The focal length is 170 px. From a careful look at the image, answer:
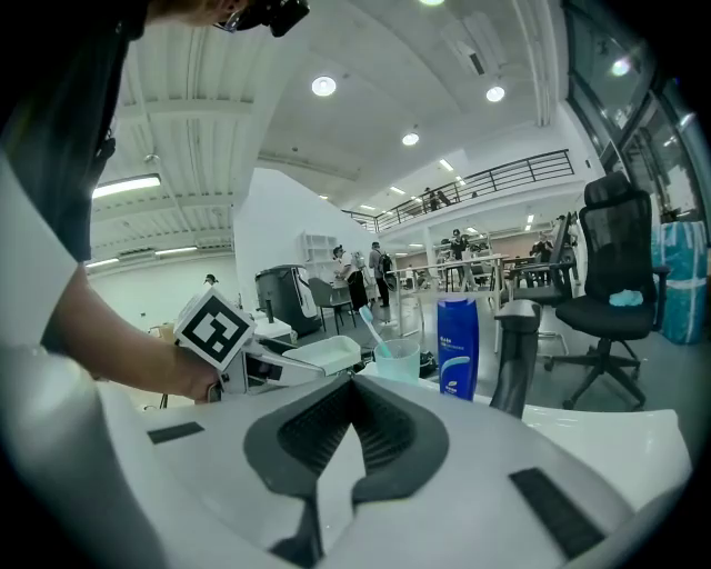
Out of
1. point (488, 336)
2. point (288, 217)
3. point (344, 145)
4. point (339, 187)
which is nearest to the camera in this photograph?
point (488, 336)

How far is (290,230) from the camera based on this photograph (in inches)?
123.30

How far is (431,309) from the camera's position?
277.8 cm

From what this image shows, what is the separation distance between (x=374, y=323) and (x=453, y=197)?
18.168ft

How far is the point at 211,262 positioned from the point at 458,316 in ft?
16.417

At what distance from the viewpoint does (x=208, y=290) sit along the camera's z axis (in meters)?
0.138

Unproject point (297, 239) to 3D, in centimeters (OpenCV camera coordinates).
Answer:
(-119.8, -104.7, 324.3)

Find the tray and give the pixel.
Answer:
(323, 355)

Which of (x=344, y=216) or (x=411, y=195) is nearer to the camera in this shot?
(x=344, y=216)

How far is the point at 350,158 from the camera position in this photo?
528.3 cm

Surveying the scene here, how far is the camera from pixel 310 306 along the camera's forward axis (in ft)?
7.901

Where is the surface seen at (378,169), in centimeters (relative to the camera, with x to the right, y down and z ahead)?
(91.6, -496.0, 595.7)

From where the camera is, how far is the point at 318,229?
142.58 inches

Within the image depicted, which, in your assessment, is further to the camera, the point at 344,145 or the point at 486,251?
the point at 344,145

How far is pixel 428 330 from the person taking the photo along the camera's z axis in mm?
1825

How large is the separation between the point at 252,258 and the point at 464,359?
2.738 m

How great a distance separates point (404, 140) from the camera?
3.815 metres

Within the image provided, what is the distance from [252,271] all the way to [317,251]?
5.192ft
